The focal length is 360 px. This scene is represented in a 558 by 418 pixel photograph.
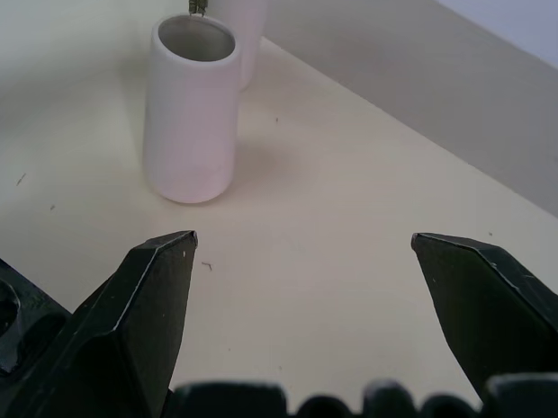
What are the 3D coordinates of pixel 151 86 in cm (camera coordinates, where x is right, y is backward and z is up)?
(-8.7, -24.0, 8.3)

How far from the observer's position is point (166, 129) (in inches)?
10.07

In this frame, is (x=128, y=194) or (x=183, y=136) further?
(x=128, y=194)

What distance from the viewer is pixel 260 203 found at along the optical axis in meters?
0.343

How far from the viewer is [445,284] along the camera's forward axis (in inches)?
3.49

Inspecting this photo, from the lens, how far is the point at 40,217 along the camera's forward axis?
280 mm

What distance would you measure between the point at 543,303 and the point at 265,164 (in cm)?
32.1

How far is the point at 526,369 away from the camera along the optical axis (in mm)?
63

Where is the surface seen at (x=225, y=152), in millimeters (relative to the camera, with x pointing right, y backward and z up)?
(-43, -288, 46)

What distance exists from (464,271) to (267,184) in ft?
0.935

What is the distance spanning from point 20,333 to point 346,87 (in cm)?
79.0

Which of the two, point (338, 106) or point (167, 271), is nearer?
point (167, 271)

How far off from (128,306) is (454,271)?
7.2cm

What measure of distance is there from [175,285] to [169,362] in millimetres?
17

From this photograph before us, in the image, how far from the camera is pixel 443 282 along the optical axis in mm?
90

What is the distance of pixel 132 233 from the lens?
29.3 cm

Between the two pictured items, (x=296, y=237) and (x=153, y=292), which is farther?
(x=296, y=237)

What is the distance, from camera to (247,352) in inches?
10.38

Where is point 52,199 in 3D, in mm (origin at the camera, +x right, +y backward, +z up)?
(-187, -290, 8)

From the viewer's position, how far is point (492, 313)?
2.78 inches

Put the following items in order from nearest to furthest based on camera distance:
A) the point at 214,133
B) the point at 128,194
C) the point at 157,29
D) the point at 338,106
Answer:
the point at 157,29 → the point at 214,133 → the point at 128,194 → the point at 338,106

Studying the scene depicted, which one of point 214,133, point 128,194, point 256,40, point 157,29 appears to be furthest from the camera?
point 256,40

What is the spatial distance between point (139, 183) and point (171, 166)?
5.7cm
